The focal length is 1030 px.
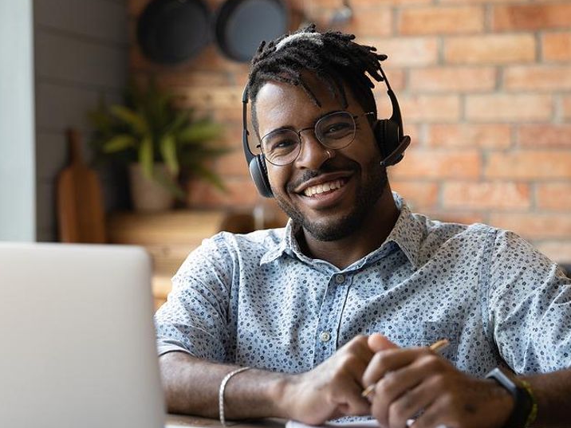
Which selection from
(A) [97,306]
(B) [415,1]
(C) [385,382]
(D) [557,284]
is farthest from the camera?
(B) [415,1]

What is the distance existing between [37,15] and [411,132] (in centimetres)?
124

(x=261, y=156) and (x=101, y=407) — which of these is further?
(x=261, y=156)

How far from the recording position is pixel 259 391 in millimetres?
1444

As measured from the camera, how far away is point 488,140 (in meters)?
3.31

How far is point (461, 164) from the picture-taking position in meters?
3.34

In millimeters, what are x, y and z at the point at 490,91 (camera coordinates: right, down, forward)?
(660, -395, 3303)

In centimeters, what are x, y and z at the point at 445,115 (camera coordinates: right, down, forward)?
(52, -32, 335)

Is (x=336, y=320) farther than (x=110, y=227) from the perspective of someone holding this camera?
No

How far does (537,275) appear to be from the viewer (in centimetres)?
171

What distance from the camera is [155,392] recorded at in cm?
108

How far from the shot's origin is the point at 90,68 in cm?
348

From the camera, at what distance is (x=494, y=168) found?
331cm

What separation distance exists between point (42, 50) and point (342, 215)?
1703mm

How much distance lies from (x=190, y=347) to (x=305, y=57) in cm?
55

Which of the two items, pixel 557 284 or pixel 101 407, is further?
pixel 557 284

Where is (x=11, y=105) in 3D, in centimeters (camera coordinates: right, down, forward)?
(-84, -33, 320)

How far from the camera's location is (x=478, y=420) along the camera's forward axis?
4.24ft

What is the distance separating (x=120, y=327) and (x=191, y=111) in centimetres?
253

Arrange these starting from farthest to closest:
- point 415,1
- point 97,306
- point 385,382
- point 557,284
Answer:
1. point 415,1
2. point 557,284
3. point 385,382
4. point 97,306

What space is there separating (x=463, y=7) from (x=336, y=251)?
168 centimetres

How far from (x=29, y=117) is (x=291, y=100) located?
1555 mm

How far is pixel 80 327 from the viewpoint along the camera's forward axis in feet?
3.55
